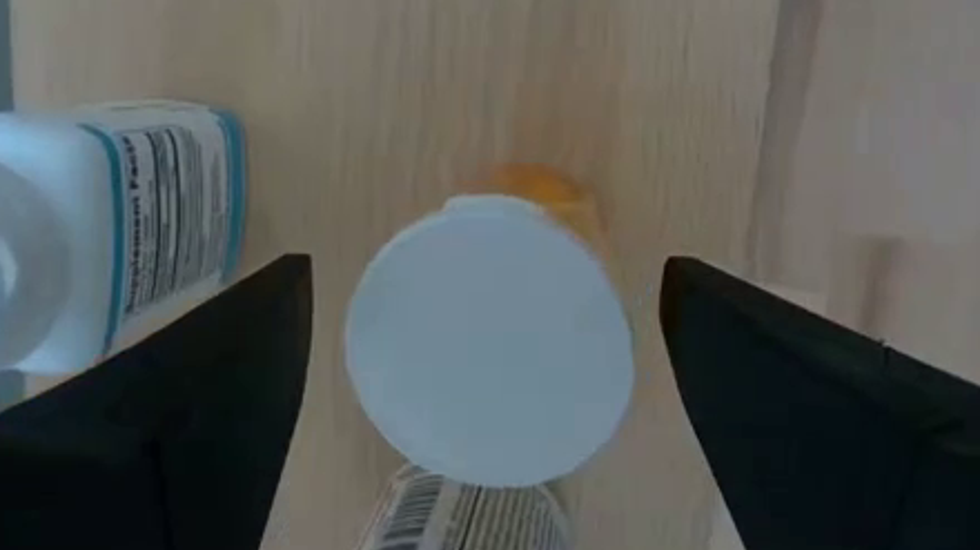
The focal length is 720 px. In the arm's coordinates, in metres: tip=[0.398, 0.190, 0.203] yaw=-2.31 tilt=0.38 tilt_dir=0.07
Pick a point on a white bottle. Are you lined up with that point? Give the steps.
White bottle: pixel (10, 248)
Spot straight below the gripper: (503, 296)
Error right in the image ~ -0.067 m
Error up in the image ~ 0.008 m
Image right, in the arm's axes = (cos(yaw), sin(yaw)) = (cos(-2.31), sin(-2.31)) = (-0.674, -0.739)
Image up, in the arm's axes = (-sin(yaw), cos(yaw)) = (0.739, -0.674)
Move = error right * image right + error up * image up = -0.067 * (-0.674, -0.739) + 0.008 * (0.739, -0.674) = (0.051, 0.044) m
Target = tip + move = (0.398, 0.190) + (0.051, 0.044) = (0.449, 0.234) m
Distance to move = sqrt(0.051**2 + 0.044**2) = 0.067 m
Lined up (within 0.02 m)? 0.067 >= 0.02, so no
